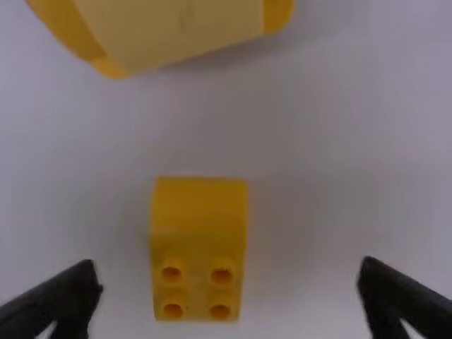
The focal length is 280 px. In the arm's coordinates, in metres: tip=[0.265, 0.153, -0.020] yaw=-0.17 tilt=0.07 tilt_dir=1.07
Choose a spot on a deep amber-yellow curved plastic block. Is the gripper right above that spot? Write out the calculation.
Deep amber-yellow curved plastic block: pixel (120, 49)
Spot straight below the gripper: (228, 274)
Gap right in the image ≈ -0.021 m
Gap up in the image ≈ 0.071 m
Image right, in the arm's axes = (cos(yaw), sin(yaw)) = (cos(-0.17), sin(-0.17)) = (0.986, -0.169)
Image up, in the arm's axes = (-sin(yaw), cos(yaw)) = (0.169, 0.986)
Move = gap right × image right + gap up × image up = -0.021 × (0.986, -0.169) + 0.071 × (0.169, 0.986) = (-0.009, 0.074) m
Target = tip + move = (0.265, 0.153) + (-0.009, 0.074) = (0.256, 0.227) m
Distance to move = √((-0.009)² + 0.074²) = 0.075 m
Lined up (within 0.02 m)? 0.075 ≥ 0.02, so no
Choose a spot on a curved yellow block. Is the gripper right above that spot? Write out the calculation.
Curved yellow block: pixel (61, 15)
Spot straight below the gripper: (228, 274)
Gap right in the image ≈ -0.033 m
Gap up in the image ≈ 0.078 m
Image right, in the arm's axes = (cos(yaw), sin(yaw)) = (cos(-0.17), sin(-0.17)) = (0.986, -0.169)
Image up, in the arm's axes = (-sin(yaw), cos(yaw)) = (0.169, 0.986)
Move = gap right × image right + gap up × image up = -0.033 × (0.986, -0.169) + 0.078 × (0.169, 0.986) = (-0.019, 0.082) m
Target = tip + move = (0.265, 0.153) + (-0.019, 0.082) = (0.246, 0.235) m
Distance to move = √((-0.019)² + 0.082²) = 0.084 m
Lined up (within 0.02 m)? 0.084 ≥ 0.02, so no
